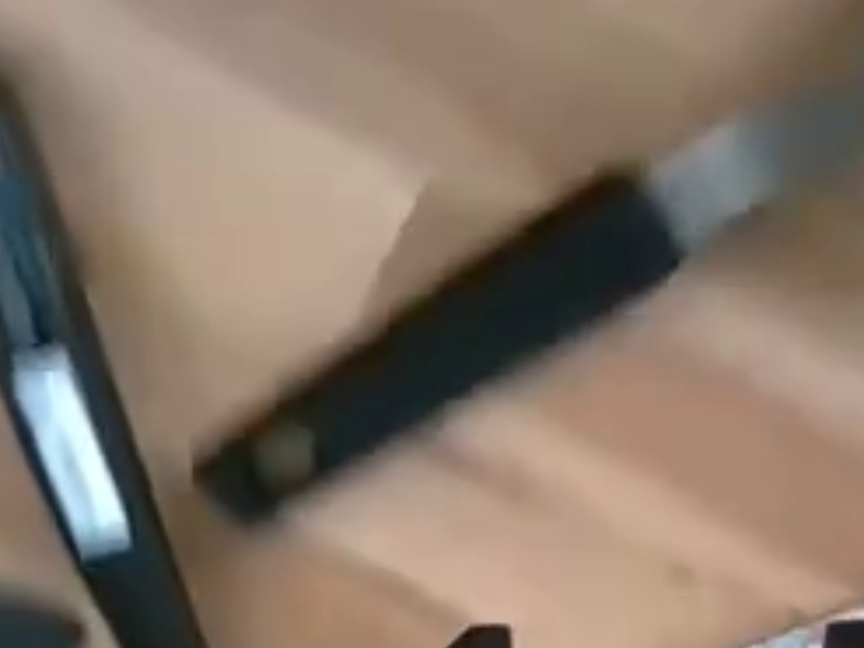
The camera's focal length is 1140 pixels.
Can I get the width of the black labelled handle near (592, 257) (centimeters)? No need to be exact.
2
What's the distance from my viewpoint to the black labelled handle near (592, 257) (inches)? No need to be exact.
9
